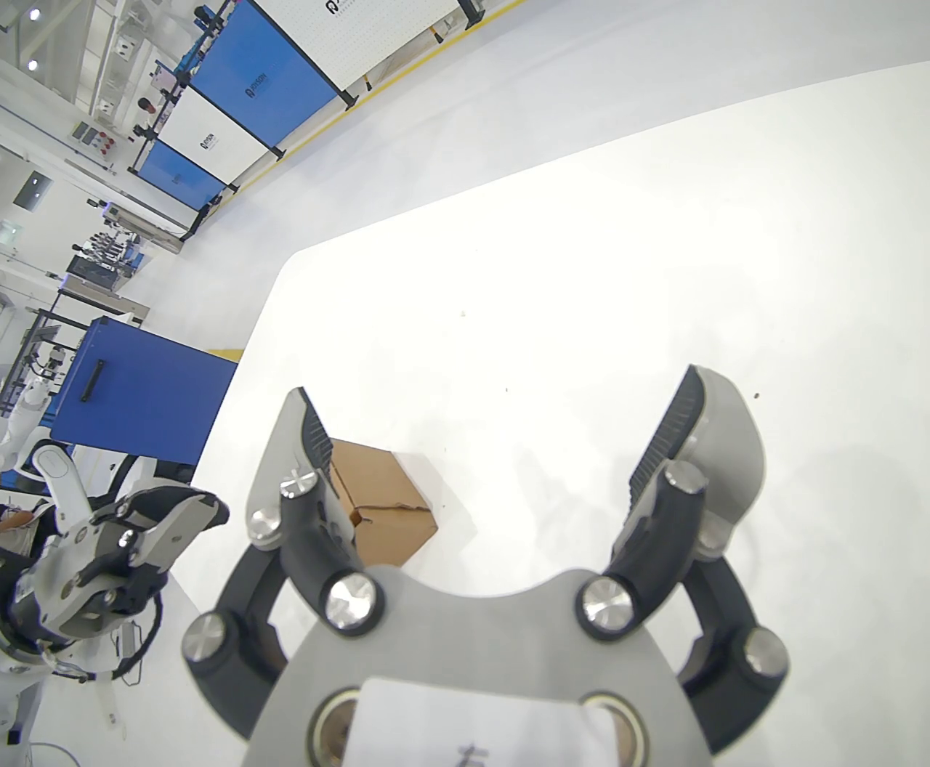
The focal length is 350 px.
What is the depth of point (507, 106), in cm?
175.5
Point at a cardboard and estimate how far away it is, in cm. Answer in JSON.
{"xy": [389, 512], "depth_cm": 25.1}
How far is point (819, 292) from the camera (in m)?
0.203
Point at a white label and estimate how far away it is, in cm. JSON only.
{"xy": [402, 723], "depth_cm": 4.7}
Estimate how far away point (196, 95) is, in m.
3.305
